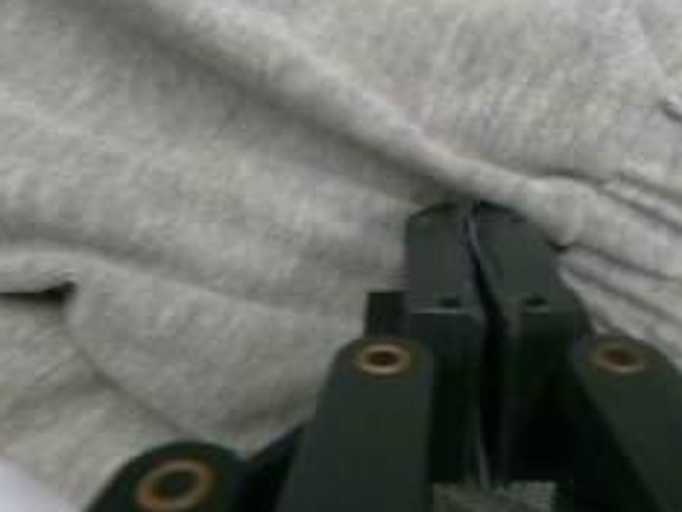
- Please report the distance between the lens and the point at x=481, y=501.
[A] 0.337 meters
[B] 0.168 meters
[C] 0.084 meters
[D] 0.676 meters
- C
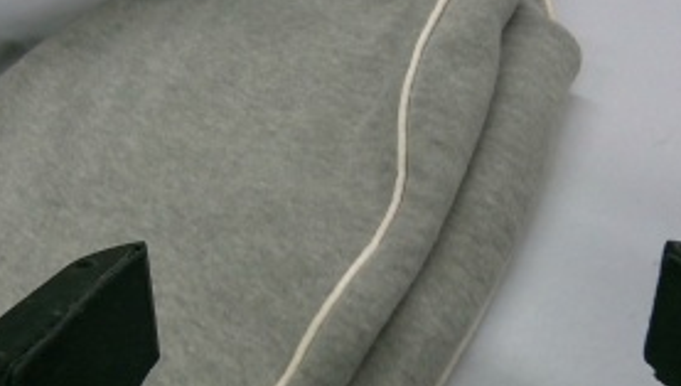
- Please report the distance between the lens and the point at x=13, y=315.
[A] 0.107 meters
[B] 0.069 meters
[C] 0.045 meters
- B
